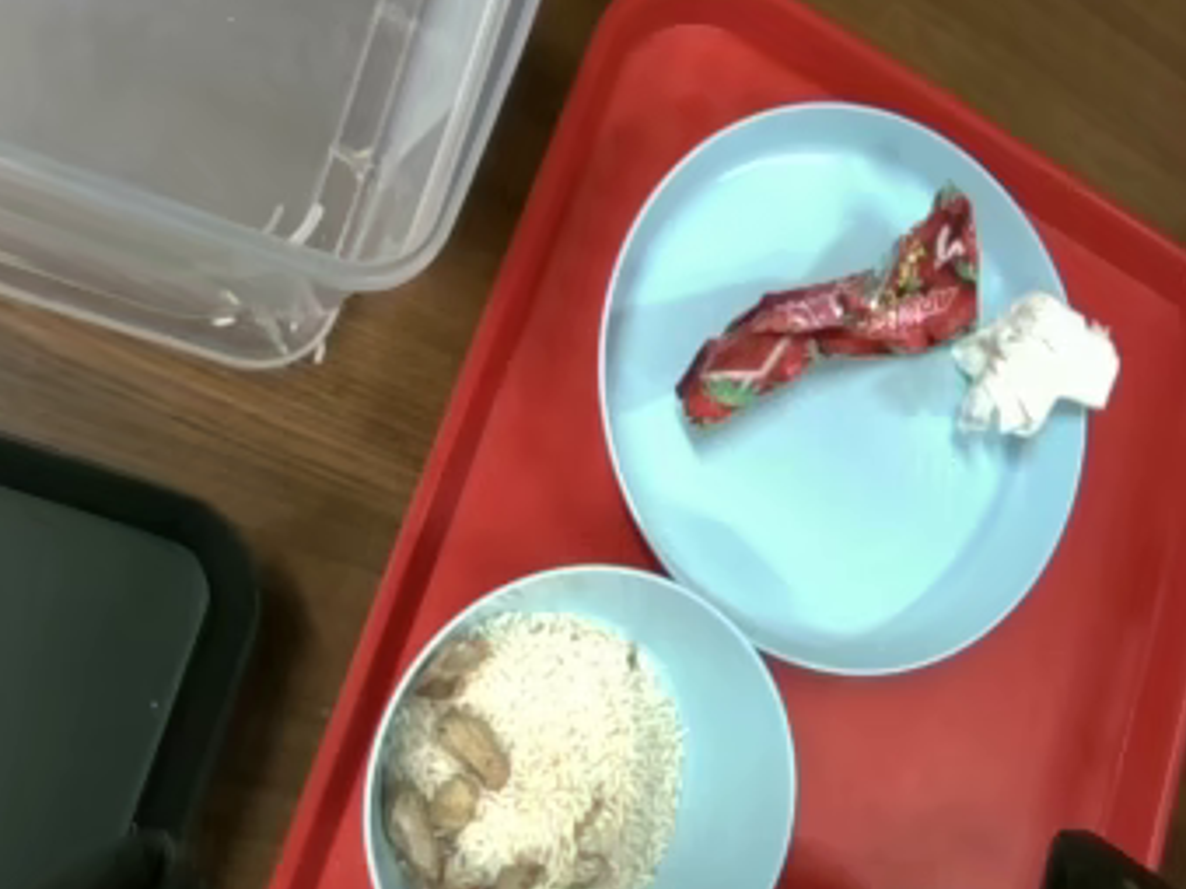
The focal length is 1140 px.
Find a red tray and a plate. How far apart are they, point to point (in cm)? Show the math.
Red tray: pixel (1005, 747), depth ≈ 40.4 cm
Plate: pixel (855, 523), depth ≈ 38.0 cm
Difference across the image ≈ 10.0 cm
Depth difference = 40.4 − 38.0 = 2.4 cm
Straight-line distance = √(difference across the image² + depth difference²) = √(10.0² + 2.4²) = 10.3 cm
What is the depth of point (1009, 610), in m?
0.38
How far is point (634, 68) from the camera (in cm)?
36.4
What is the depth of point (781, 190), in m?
0.37
